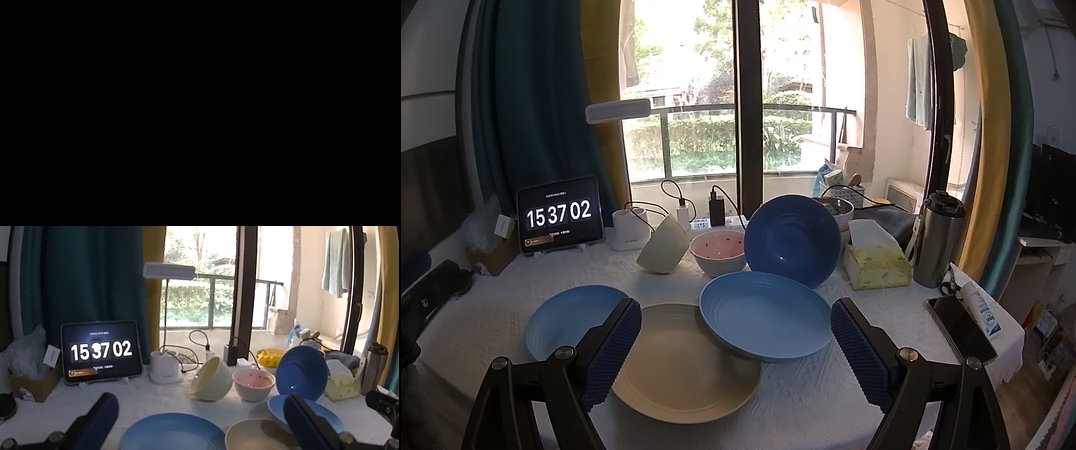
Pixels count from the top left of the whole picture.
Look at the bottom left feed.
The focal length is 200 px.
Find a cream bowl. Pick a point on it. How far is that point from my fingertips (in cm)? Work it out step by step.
Where the fingertips would meet: at (198, 391), depth ≈ 13.1 cm
Cream bowl: at (212, 380), depth ≈ 45.6 cm
Ahead = object depth − fingertip depth = 45.6 − 13.1 = 32.5 cm
Right of the fingertips ≈ 3.0 cm
Down from the fingertips ≈ 5.9 cm
Total distance = √(ahead² + right² + down²) = √(32.5² + 3.0² + 5.9²) = 33.2 cm
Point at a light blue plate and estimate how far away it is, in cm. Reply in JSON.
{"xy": [172, 449], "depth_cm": 32.6}
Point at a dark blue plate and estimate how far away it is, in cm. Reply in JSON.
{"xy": [302, 374], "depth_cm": 54.8}
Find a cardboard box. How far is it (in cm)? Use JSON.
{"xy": [33, 380], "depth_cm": 35.8}
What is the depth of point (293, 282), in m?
2.295
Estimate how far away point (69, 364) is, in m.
0.484
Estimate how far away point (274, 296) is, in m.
2.519
